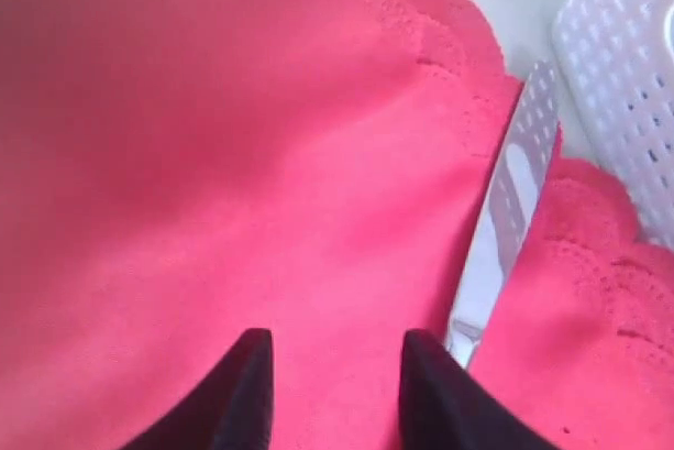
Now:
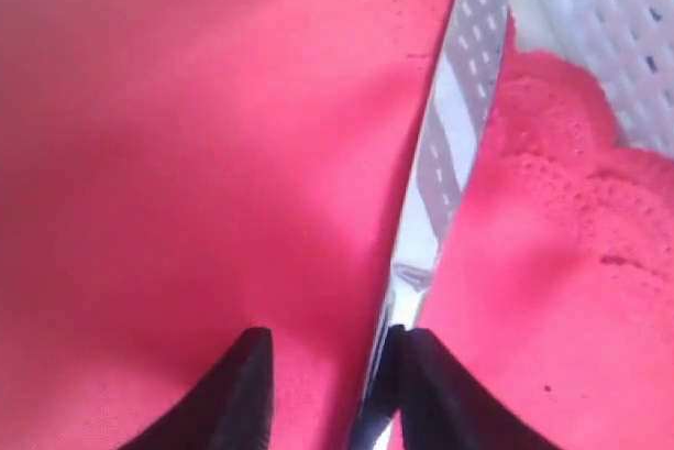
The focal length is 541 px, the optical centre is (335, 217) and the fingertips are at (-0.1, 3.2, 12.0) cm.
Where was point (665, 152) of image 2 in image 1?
out of view
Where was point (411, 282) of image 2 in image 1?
[469, 335]
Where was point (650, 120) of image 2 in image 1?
[663, 223]
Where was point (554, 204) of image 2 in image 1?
[583, 283]
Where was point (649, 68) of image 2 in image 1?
[663, 184]
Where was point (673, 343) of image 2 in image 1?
[672, 406]
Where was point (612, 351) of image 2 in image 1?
[622, 406]
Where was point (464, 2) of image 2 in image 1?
[527, 114]
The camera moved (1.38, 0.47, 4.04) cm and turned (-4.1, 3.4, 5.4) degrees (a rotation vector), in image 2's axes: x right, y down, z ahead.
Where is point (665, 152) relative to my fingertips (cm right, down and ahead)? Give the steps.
Match in image 1: out of view, so can't triangulate
Depth by eye ≈ 13.5 cm
Right of the camera = (x − centre x) × depth / focal length = (665 − 335) × 13.5 / 541 = 8.2 cm
Down from the camera = (y − centre y) × depth / focal length = (152 − 217) × 13.5 / 541 = -1.6 cm
From the fingertips = (right, down, depth) − fingertips = (8.2, -1.6, 13.5) − (-0.1, 3.2, 12.0) = (8.3, -4.8, 1.5) cm
Between the fingers? no
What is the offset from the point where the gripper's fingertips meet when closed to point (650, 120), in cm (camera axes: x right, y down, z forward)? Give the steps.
Match in image 1: (663, 223)
Lens distortion: small
Without the rotation = (663, 223) rotated by (4.1, -3.4, -5.4) degrees = (619, 156)
Shift in y = 156 − 120 = 36 px
Pixels from centre = 156 − 217 = -61 px
Depth = (focal length × move down − pixels from centre × move ahead) / shift = (541 × 0.47 − (-61) × 4.04) / 36 = (254.27 − (-246.44)) / 36 = 500.71 / 36 = 13.9 cm
Right of the camera = (x − centre x) × depth / focal length = (650 − 335) × 13.9 / 541 = 8.1 cm
Down from the camera = (y − centre y) × depth / focal length = (120 − 217) × 13.9 / 541 = -2.5 cm
From the fingertips = (right, down, depth) − fingertips = (8.1, -2.5, 13.9) − (-0.1, 3.2, 12.0) = (8.2, -5.7, 1.9) cm
Between the fingers? no
